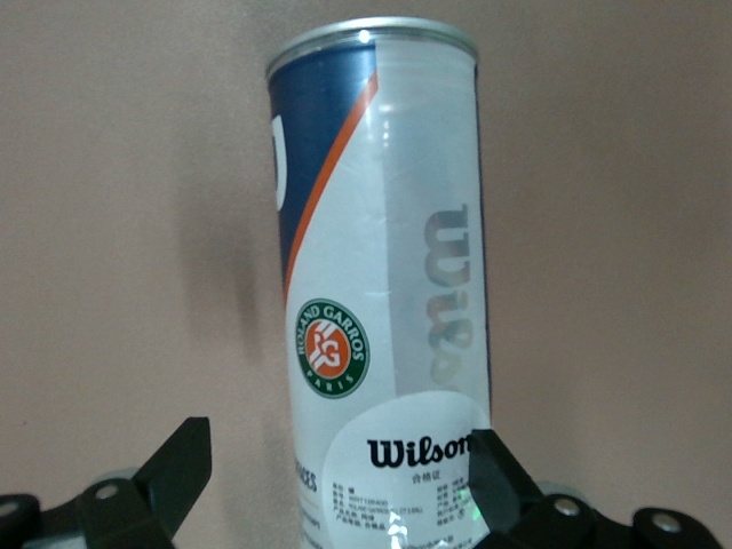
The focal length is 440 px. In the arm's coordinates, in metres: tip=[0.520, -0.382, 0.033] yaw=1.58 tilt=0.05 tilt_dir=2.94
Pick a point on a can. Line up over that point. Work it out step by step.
Can: at (383, 286)
Going straight down, the gripper lands at: (341, 447)
Gap right in the picture ~ 0.015 m
Gap up in the picture ~ 0.061 m
Picture right, in the arm's axes = (cos(yaw), sin(yaw)) = (cos(1.58), sin(1.58)) = (-0.009, 1.000)
Picture up, in the arm's axes = (-sin(yaw), cos(yaw)) = (-1.000, -0.009)
Move = gap right * picture right + gap up * picture up = 0.015 * (-0.009, 1.000) + 0.061 * (-1.000, -0.009) = (-0.061, 0.014) m
Target = tip + move = (0.520, -0.382) + (-0.061, 0.014) = (0.459, -0.368) m
Distance to move = sqrt((-0.061)**2 + 0.014**2) = 0.063 m
Already lined up (within 0.02 m)? 0.063 >= 0.02, so no
